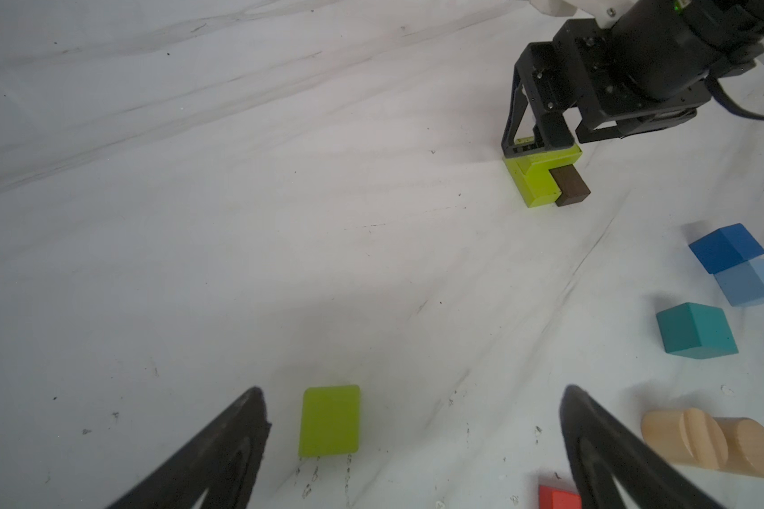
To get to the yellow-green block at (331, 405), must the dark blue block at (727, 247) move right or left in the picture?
left
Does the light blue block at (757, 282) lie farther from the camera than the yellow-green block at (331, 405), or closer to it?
farther
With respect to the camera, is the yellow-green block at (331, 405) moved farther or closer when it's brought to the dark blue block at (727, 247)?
farther
